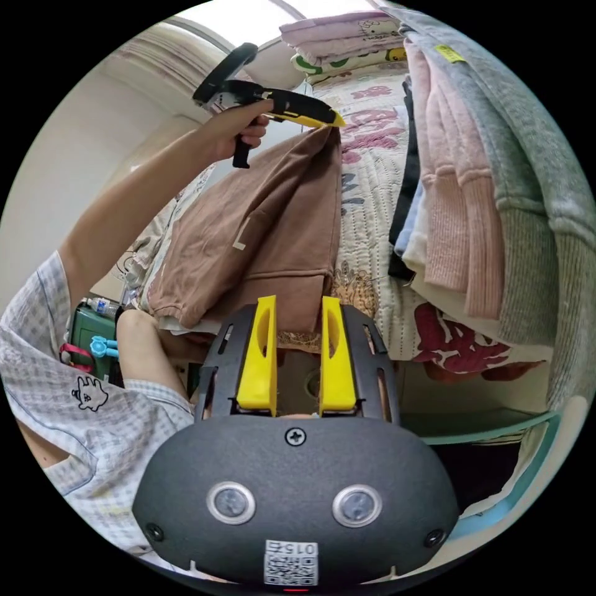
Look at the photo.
**please estimate depth for the surface at (346,227)**
Looks like 22.0cm.

**please estimate depth for the surface at (381,302)**
Looks like 18.4cm.

**please estimate depth for the surface at (279,258)**
Looks like 23.3cm.

**please estimate depth for the surface at (148,249)**
Looks like 82.5cm.

**please estimate depth for the surface at (298,275)**
Looks like 21.2cm.

